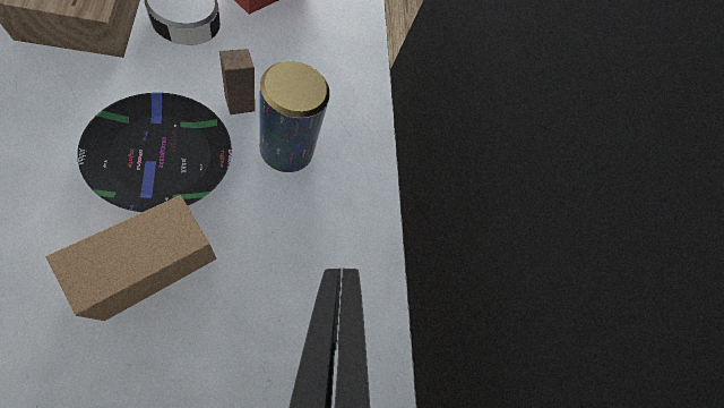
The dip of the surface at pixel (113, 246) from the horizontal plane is 0 degrees.
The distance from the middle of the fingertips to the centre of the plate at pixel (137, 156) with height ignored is 23 centimeters.
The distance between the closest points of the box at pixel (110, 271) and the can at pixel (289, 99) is 10 centimeters.
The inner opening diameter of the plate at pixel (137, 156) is 14 centimeters.
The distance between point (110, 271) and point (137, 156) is 15 centimeters.
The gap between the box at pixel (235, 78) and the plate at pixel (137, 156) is 2 centimeters.
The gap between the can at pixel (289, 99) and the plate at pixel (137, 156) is 3 centimeters.
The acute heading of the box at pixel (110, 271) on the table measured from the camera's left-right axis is 36 degrees.
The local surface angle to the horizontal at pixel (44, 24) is 90 degrees.
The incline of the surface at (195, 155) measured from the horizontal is 0 degrees.
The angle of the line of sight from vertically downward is 27 degrees.
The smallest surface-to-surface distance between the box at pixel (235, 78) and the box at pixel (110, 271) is 14 centimeters.
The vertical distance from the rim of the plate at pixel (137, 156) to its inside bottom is 1 centimeter.
